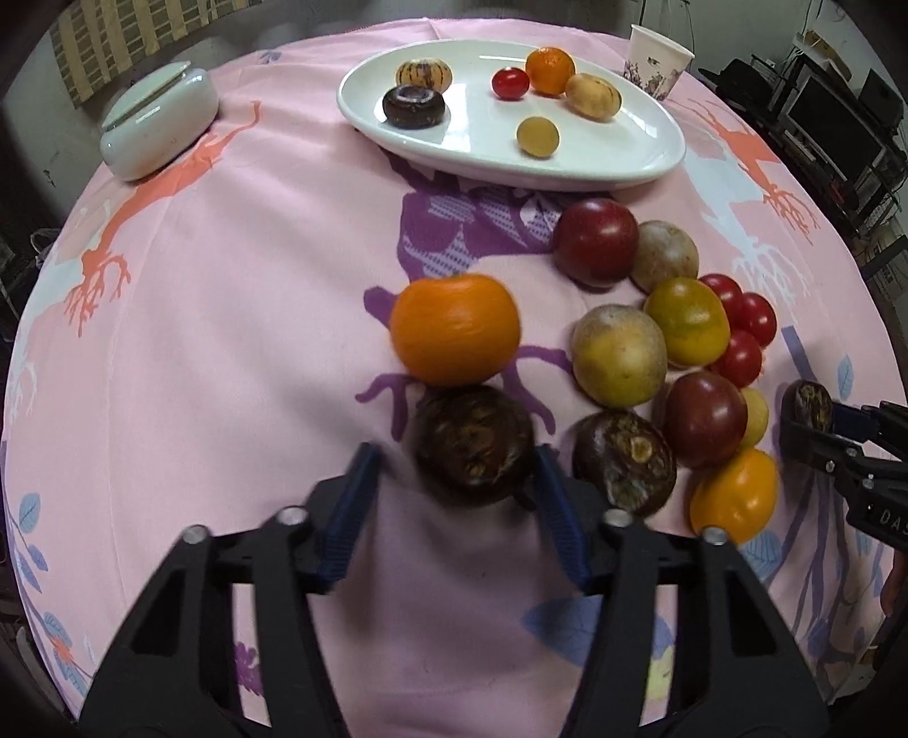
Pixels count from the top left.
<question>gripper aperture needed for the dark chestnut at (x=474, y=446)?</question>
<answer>3.9 cm</answer>
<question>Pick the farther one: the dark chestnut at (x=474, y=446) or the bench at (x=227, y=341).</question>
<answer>the bench</answer>
